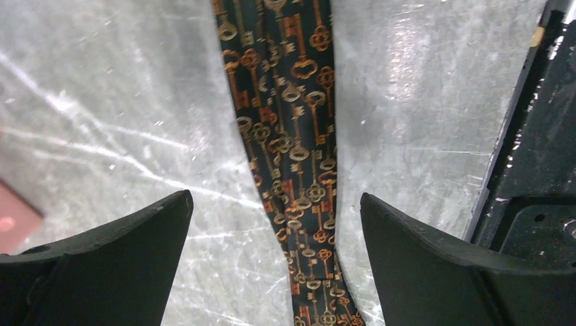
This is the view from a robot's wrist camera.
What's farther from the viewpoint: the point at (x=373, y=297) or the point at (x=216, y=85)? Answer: The point at (x=373, y=297).
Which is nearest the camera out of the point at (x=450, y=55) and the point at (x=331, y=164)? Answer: The point at (x=450, y=55).
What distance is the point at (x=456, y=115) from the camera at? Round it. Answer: 17 cm.
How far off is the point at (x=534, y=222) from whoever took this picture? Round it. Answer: 19 cm.
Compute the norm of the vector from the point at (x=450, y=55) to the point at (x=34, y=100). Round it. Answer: 24 cm.
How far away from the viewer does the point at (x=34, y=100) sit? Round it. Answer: 18 cm.
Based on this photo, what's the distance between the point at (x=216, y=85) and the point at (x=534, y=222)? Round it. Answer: 22 cm.
